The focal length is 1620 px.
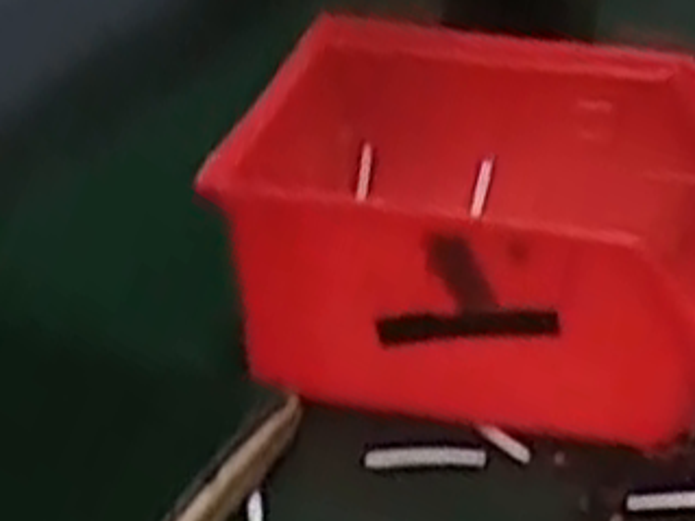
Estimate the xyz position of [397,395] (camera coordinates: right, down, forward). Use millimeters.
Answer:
(14, 37, 448)

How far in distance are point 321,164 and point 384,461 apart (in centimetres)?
11.3

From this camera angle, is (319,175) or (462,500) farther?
(319,175)

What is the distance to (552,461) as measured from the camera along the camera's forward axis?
433 millimetres

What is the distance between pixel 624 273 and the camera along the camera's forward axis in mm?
402

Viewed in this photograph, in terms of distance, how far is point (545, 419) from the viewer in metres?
0.440

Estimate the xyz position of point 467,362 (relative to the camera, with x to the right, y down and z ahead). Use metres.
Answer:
(0.032, 0.028, 0.437)

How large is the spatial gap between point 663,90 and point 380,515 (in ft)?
0.514

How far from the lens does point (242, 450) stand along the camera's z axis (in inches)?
16.47

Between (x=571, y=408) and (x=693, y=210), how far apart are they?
0.316 feet

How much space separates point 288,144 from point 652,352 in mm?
146

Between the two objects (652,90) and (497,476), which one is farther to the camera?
(652,90)

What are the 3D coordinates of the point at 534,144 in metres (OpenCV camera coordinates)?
(0.059, -0.036, 0.506)

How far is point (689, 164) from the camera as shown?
1.617 feet

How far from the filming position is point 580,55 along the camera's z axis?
0.480m

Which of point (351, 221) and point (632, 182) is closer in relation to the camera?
point (351, 221)

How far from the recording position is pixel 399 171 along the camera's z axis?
523 mm

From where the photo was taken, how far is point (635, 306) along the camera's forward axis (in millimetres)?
408

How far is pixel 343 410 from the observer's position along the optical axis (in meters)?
0.455

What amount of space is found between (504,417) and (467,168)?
105 mm
